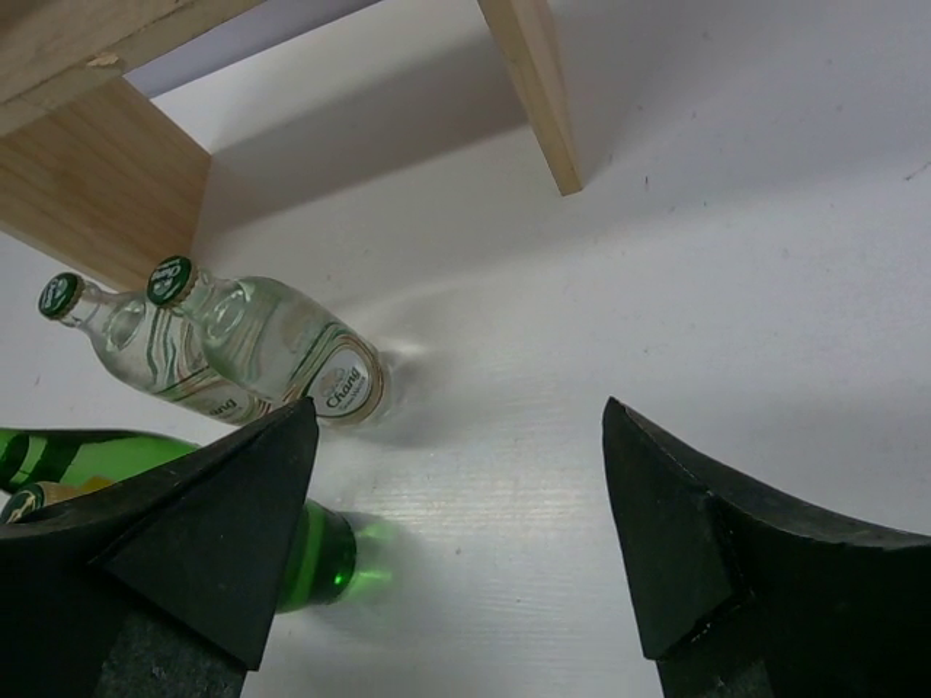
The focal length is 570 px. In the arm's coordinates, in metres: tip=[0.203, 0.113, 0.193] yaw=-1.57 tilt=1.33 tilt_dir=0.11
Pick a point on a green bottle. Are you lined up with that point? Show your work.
Green bottle: at (69, 457)
Going straight down, the gripper lands at: (611, 516)
Error right in the image ≈ -0.261 m
Error up in the image ≈ 0.025 m
Image right, in the arm's axes = (cos(yaw), sin(yaw)) = (cos(-1.57), sin(-1.57)) = (0.001, -1.000)
Image up, in the arm's axes = (-sin(yaw), cos(yaw)) = (1.000, 0.001)
Move = error right * image right + error up * image up = -0.261 * (0.001, -1.000) + 0.025 * (1.000, 0.001) = (0.025, 0.261) m
Goal = tip + move = (0.203, 0.113) + (0.025, 0.261) = (0.228, 0.374) m
Distance to move = sqrt(0.025^2 + 0.261^2) = 0.262 m
Lined up (within 0.02 m)? 0.262 >= 0.02, so no
